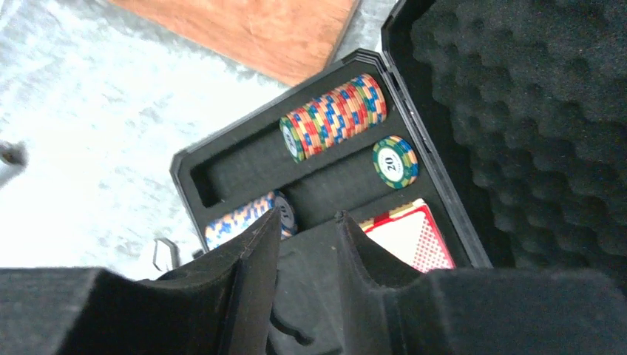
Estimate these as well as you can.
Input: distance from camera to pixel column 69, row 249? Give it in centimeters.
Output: About 39.8 cm.
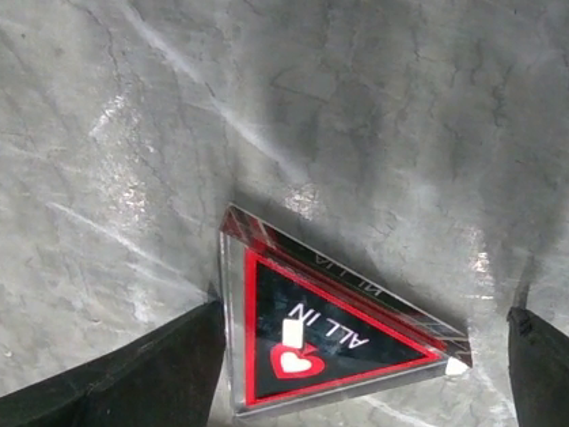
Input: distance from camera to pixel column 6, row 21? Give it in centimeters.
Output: About 11.7 cm.
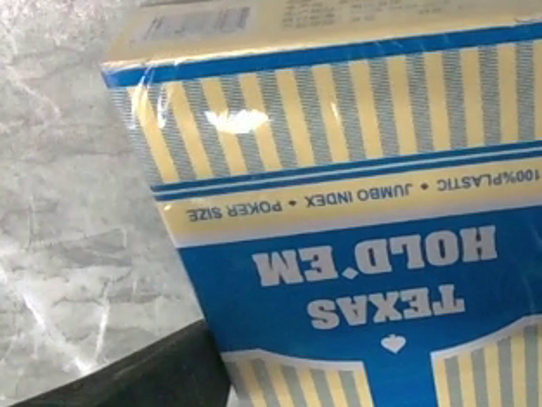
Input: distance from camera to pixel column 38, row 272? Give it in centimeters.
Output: About 16.5 cm.
